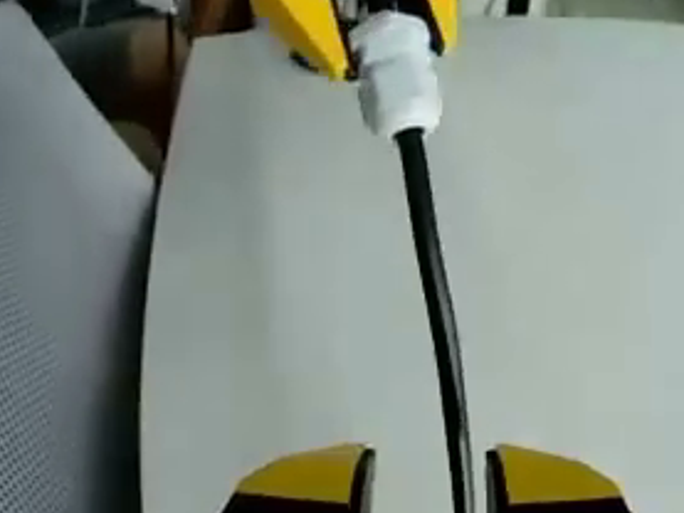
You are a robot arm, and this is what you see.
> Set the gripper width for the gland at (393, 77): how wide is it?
1.9 centimetres
